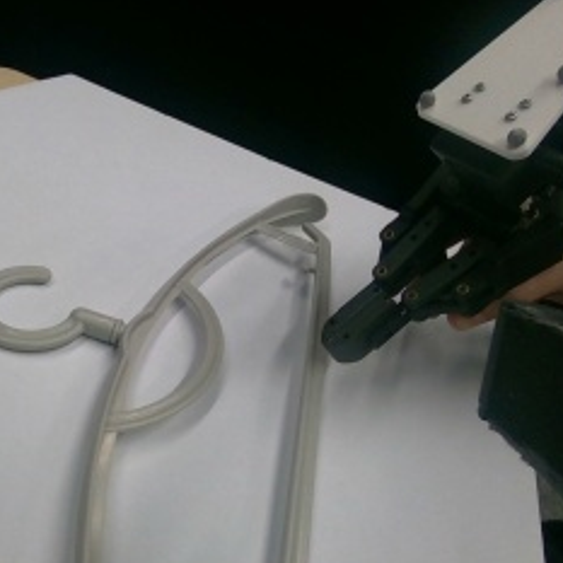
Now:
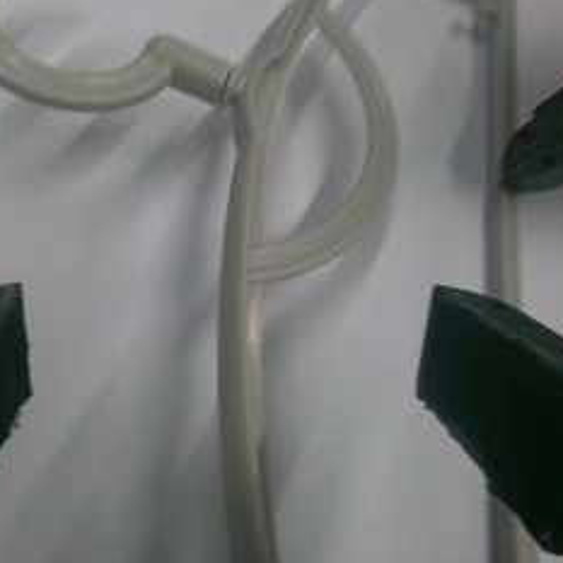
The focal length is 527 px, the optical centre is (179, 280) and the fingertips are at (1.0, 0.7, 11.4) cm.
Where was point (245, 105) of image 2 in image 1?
[121, 341]
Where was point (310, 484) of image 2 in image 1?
[140, 558]
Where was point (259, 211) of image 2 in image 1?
[121, 394]
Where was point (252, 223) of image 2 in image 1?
[113, 400]
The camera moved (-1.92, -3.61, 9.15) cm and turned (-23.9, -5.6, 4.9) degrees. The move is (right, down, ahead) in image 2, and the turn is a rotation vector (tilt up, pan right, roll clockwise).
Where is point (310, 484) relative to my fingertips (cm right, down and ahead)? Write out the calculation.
Match in image 1: (140, 558)
Lens distortion: small
With the camera's turn undone = (140, 558) rotated by (23.9, 5.6, -4.9) degrees = (206, 316)
Shift in y = 316 - 484 = -168 px
Pixels from centre = 316 - 280 = 36 px
Depth = (focal length * move down - pixels from centre * move ahead) / shift = (527 * (-3.61) - 36 * 9.15) / (-168) = (-1902.47 - 329.4) / (-168) = -2231.87 / (-168) = 13.3 cm
Right of the camera = (x - centre x) * depth / focal length = (310 - 179) * 13.3 / 527 = 3.3 cm
Down from the camera = (y - centre y) * depth / focal length = (484 - 280) * 13.3 / 527 = 5.1 cm
From the fingertips = (right, down, depth) - fingertips = (3.3, 5.1, 13.3) - (1.0, 0.7, 11.4) = (2.3, 4.4, 1.9) cm
Between the fingers? no
